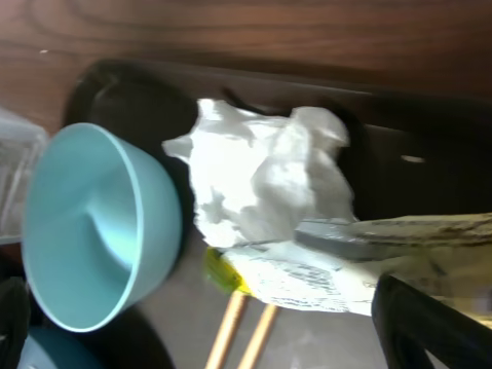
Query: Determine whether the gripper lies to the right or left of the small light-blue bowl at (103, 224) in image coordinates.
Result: Right.
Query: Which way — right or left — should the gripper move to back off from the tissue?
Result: Left.
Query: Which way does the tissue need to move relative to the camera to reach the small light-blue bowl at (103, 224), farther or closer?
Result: Farther.
